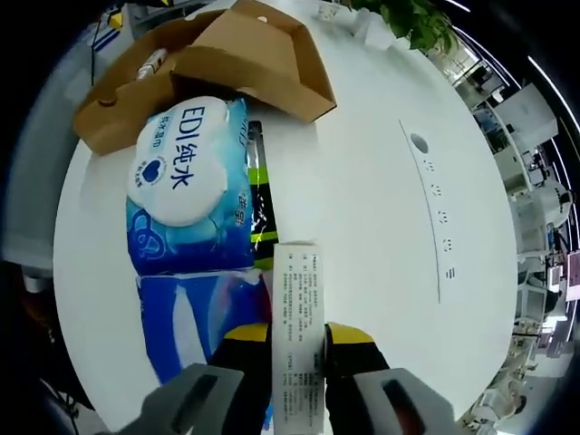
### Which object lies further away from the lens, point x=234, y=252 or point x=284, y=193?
Point x=284, y=193

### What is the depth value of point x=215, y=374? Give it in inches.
2.0 inches

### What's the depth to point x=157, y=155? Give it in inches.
3.7 inches

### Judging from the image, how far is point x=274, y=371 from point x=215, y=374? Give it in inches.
1.3 inches

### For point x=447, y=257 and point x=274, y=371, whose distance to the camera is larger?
Point x=447, y=257

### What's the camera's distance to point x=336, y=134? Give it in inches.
8.2 inches

